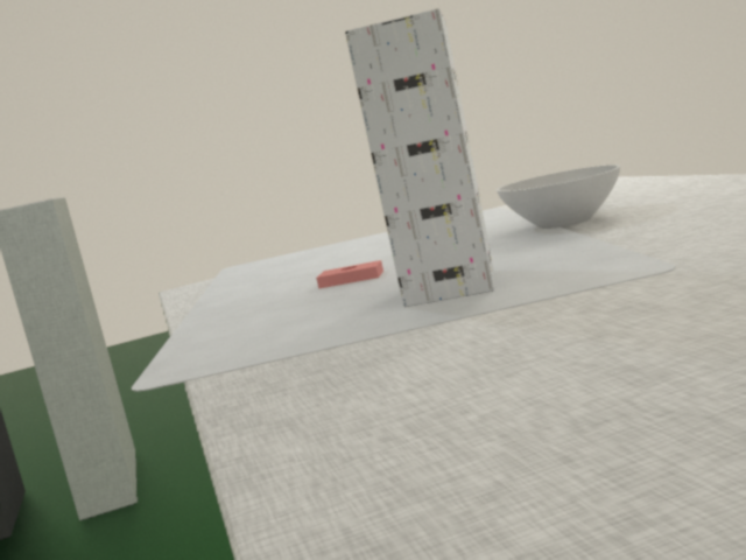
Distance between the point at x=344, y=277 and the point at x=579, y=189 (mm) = 257
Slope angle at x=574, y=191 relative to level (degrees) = 61
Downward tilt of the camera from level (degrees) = 10
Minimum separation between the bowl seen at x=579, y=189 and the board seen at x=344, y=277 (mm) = 154
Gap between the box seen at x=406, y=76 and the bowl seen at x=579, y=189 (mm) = 151
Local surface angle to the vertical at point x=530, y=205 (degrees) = 36
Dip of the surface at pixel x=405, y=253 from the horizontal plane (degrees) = 90
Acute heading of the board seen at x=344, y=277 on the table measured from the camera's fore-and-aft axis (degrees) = 79
